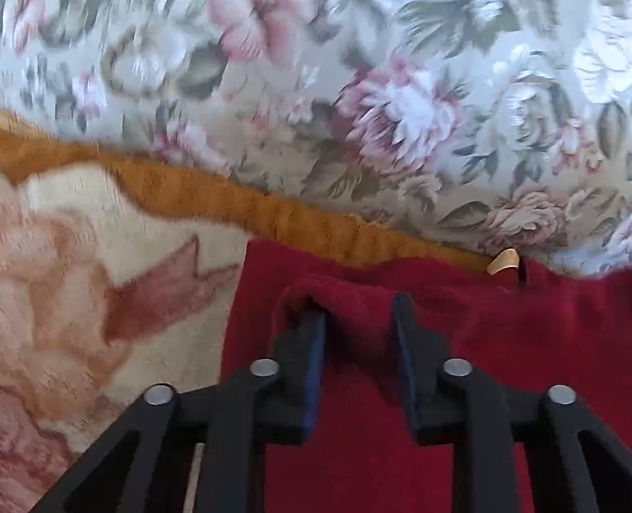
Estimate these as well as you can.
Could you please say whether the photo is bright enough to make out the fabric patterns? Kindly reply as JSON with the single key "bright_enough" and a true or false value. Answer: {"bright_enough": true}
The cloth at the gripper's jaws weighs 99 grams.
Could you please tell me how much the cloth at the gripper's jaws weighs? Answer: The cloth at the gripper's jaws weighs 99 grams.
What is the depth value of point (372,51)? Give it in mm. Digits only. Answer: 182
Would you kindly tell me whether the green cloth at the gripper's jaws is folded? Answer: The cloth at the gripper's jaws is red rather than green, and it has a raised fold between them.
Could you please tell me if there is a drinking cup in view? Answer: No, there isn't one.
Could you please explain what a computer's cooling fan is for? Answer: A cooling fan moves air through the computer to carry heat away from its parts.
